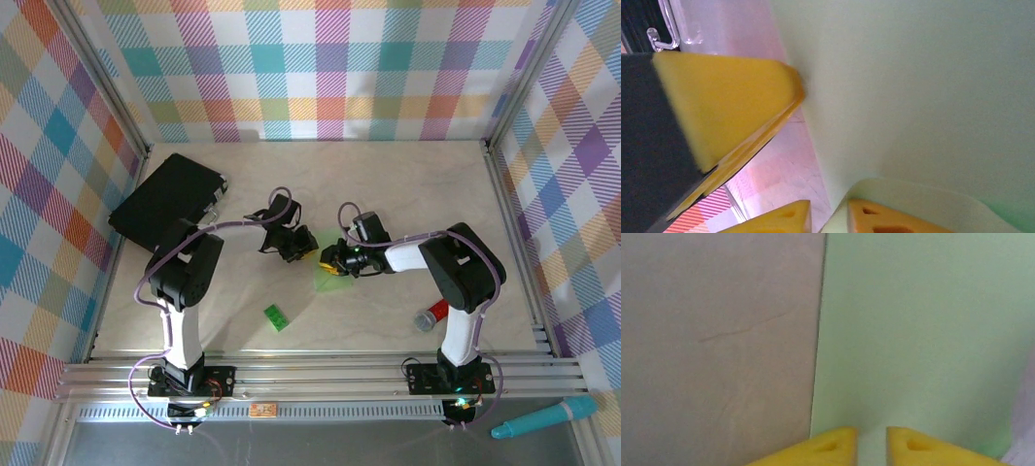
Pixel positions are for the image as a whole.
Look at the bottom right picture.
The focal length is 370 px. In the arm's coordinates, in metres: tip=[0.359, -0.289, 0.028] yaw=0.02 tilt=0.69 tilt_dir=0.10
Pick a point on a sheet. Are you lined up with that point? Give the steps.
Sheet: pixel (943, 308)
Spot straight below the gripper: (854, 431)
Error right in the picture ≈ 0.031 m
Error up in the picture ≈ 0.028 m
Picture right, in the arm's axes = (cos(yaw), sin(yaw)) = (cos(0.02), sin(0.02)) = (1.000, 0.020)
Picture up, in the arm's axes = (-sin(yaw), cos(yaw)) = (-0.020, 1.000)
Move = error right × picture right + error up × picture up = 0.031 × (1.000, 0.020) + 0.028 × (-0.020, 1.000) = (0.030, 0.029) m
Goal = tip + move = (0.359, -0.289) + (0.030, 0.029) = (0.389, -0.260) m
Distance to move = √(0.030² + 0.029²) = 0.042 m
Lined up (within 0.02 m)? 0.042 ≥ 0.02, so no
